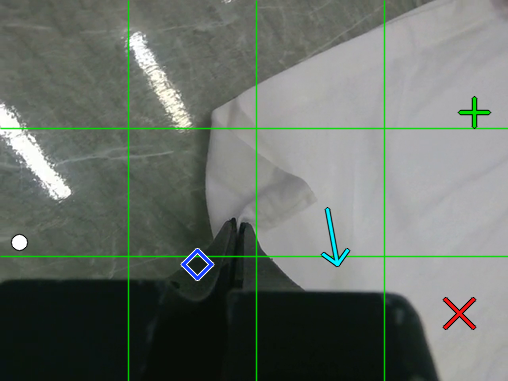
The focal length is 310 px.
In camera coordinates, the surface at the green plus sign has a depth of 27cm.
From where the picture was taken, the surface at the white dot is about 17cm away.
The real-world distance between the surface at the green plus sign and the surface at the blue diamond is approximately 30cm.
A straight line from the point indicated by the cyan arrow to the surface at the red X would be 17cm long.
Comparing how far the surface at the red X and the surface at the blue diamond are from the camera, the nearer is the surface at the blue diamond.
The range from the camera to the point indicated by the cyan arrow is 25cm.
